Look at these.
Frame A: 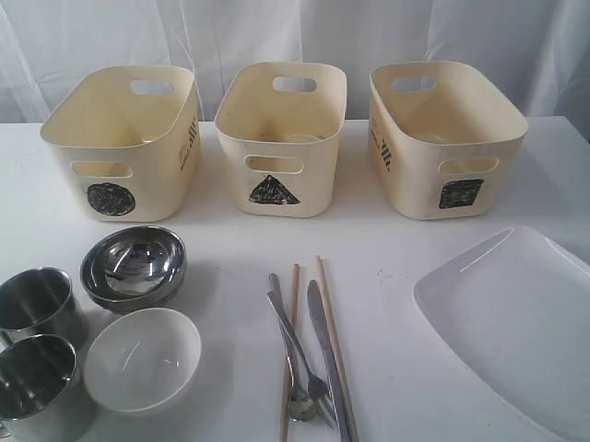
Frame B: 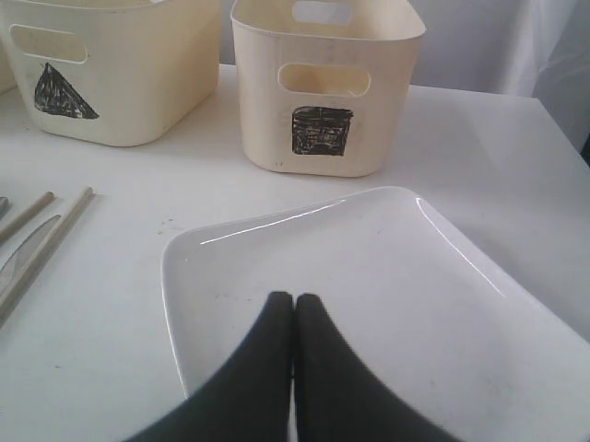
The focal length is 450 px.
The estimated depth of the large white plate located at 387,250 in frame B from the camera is 38 cm.
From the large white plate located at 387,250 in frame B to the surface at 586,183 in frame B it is 27 cm.
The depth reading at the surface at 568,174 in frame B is 51 cm.
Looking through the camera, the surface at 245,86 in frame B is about 42 cm away.
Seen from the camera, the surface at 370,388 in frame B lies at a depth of 7 cm.
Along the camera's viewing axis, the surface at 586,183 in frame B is 50 cm out.
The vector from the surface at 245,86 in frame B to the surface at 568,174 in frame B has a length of 37 cm.
